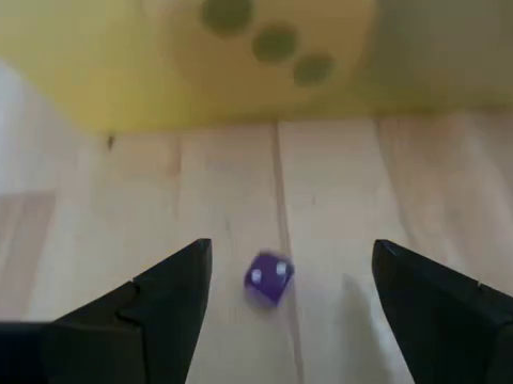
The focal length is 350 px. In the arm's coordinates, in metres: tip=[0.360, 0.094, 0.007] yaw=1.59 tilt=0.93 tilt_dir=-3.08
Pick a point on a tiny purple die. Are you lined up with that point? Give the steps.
Tiny purple die: pixel (269, 280)
Spot straight below the gripper: (293, 261)
Gap right in the image ≈ -0.008 m
Gap up in the image ≈ -0.007 m
Image right, in the arm's axes = (cos(yaw), sin(yaw)) = (cos(1.59), sin(1.59)) = (-0.019, 1.000)
Image up, in the arm's axes = (-sin(yaw), cos(yaw)) = (-1.000, -0.019)
Move = gap right × image right + gap up × image up = -0.008 × (-0.019, 1.000) + (-0.007) × (-1.000, -0.019) = (0.007, -0.008) m
Target = tip + move = (0.360, 0.094) + (0.007, -0.008) = (0.367, 0.086) m
Length of the move = √(0.007² + (-0.008)²) = 0.011 m
Lined up (within 0.02 m)? 0.011 < 0.02, so yes
